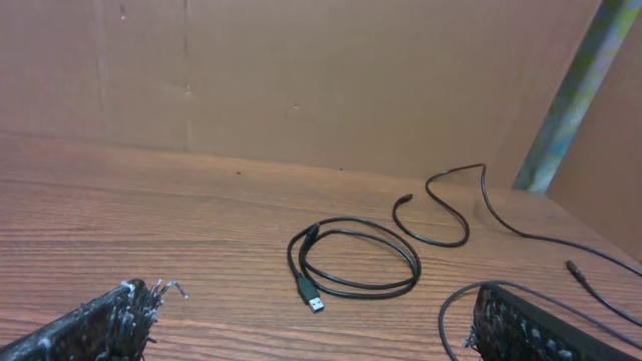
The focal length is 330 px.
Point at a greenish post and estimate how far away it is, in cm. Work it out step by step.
Location: (572, 90)
Opposite edges: (559, 85), (591, 101)
Apparent size = sqrt((591 - 559)**2 + (101 - 85)**2) = 36 px
True size ~ 6.9 cm
Distance from the camera = focal length * true size / apparent size = 330 * 6.9 / 36 = 63.2 cm
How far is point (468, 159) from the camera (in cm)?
65.2
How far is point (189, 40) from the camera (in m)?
0.540
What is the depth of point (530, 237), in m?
0.518
